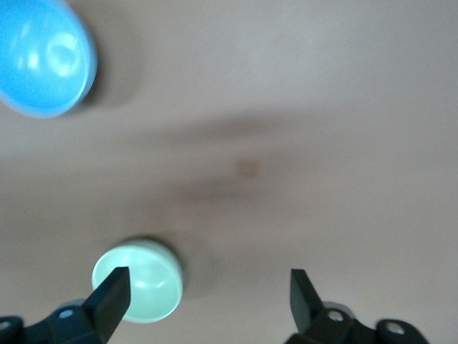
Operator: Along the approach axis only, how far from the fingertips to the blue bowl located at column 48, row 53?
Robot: approx. 200 millimeters
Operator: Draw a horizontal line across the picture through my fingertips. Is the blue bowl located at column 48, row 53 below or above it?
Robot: above
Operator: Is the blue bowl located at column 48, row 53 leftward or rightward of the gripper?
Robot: left
